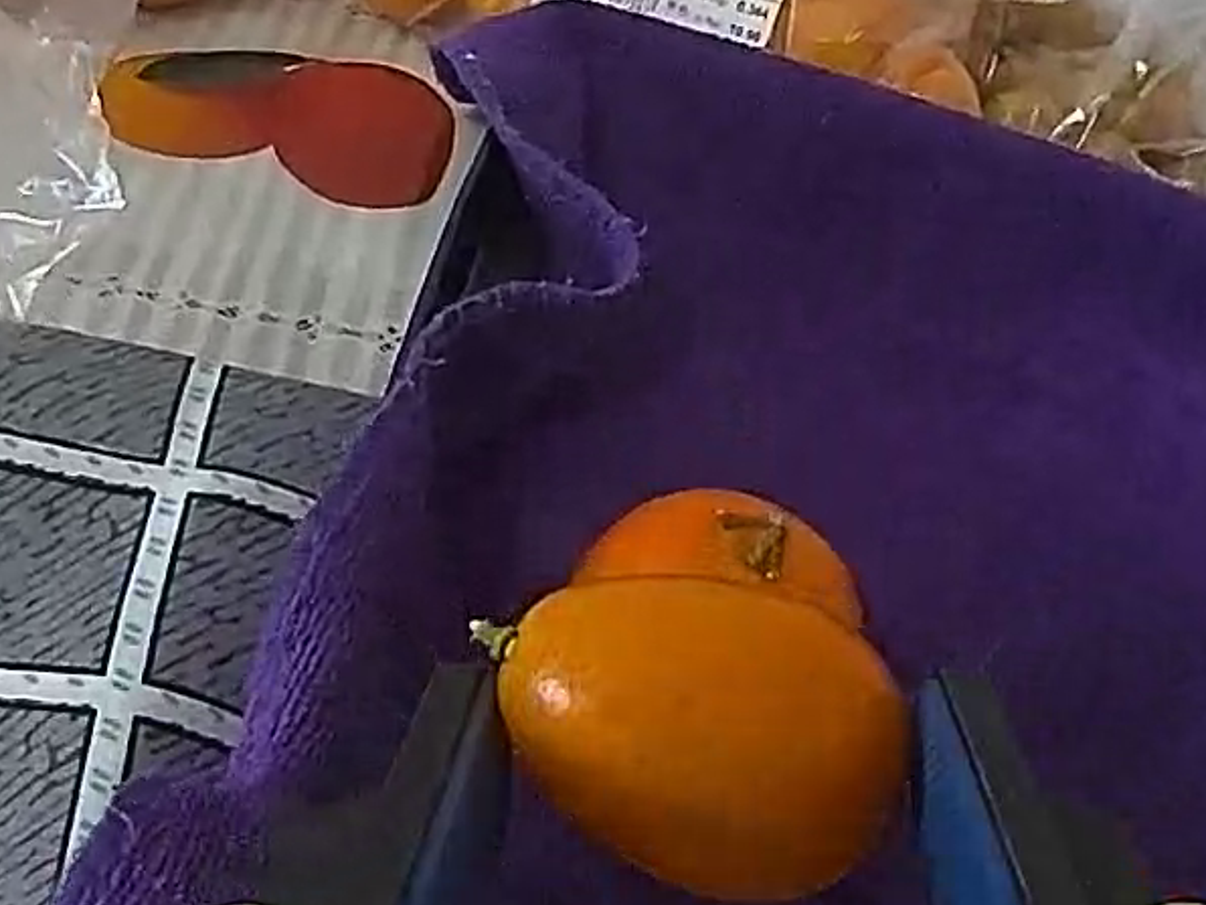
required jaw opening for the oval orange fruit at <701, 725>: 3.9 cm
